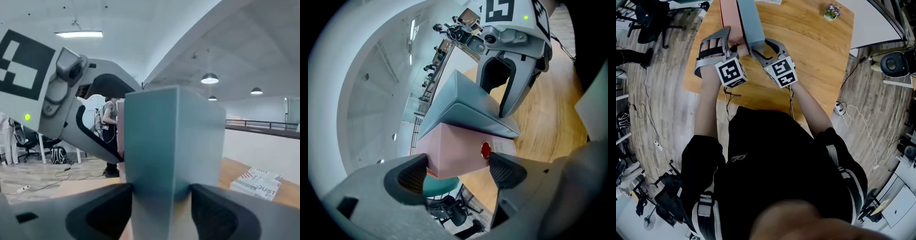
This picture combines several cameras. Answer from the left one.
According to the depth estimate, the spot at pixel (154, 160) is 8.5 cm from the camera.
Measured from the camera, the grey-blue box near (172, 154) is 7.5 cm away.
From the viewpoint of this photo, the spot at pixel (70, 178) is 174.6 cm away.
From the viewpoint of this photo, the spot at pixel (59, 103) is 10.9 cm away.
